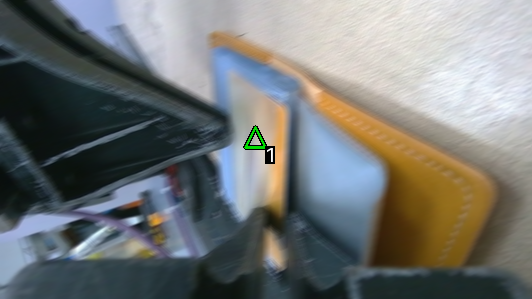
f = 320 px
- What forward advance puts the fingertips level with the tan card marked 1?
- Estimated 1.7 cm.
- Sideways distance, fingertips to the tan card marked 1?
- Roughly 0.9 cm left for the tan card marked 1.
